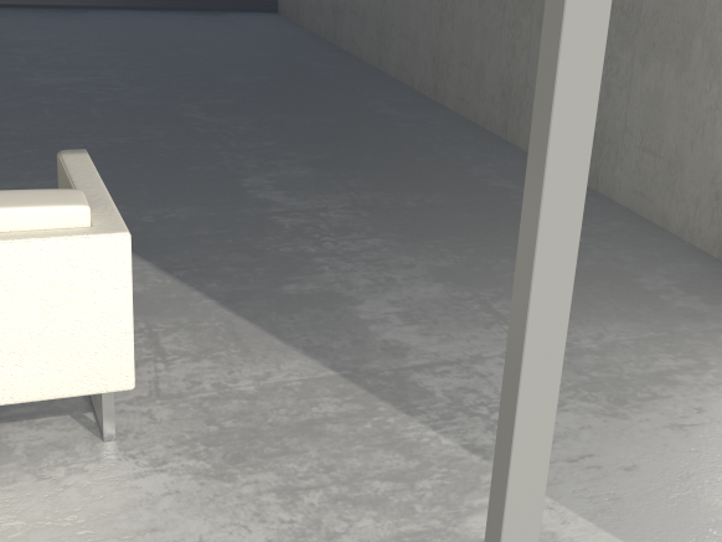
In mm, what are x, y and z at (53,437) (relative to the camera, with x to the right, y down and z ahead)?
(-816, 444, 2994)

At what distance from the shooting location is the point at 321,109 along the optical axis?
6.78 meters

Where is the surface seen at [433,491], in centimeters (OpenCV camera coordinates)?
(19, 57, 282)

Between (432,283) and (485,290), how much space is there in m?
0.21

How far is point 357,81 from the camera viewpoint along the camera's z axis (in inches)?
302

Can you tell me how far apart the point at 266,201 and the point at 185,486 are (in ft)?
7.80

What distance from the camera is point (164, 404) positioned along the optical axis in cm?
319

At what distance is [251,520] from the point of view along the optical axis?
2666 millimetres

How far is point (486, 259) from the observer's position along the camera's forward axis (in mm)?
4458

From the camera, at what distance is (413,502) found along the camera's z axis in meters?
2.77

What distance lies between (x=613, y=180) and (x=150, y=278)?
2416 millimetres

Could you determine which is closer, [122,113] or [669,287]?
[669,287]

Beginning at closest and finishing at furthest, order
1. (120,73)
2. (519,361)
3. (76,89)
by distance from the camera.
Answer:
(519,361) → (76,89) → (120,73)

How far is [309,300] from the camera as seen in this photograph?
3.96 meters

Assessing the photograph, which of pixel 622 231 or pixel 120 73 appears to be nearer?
pixel 622 231

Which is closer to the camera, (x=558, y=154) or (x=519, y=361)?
(x=558, y=154)

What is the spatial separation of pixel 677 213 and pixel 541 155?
4039 mm

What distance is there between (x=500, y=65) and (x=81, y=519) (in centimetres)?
437

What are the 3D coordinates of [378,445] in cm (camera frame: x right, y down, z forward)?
(5, 48, 302)

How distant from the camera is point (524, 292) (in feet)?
3.58

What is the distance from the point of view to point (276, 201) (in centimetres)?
502

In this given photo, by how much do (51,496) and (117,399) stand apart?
511 mm

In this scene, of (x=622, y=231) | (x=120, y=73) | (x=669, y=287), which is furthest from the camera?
(x=120, y=73)
